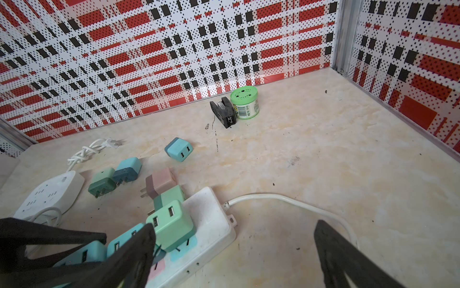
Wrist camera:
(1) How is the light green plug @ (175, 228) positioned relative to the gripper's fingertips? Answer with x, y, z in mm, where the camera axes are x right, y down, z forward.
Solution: (-63, 40, 83)
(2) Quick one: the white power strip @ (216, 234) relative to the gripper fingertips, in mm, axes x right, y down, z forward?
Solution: (-19, 57, 102)
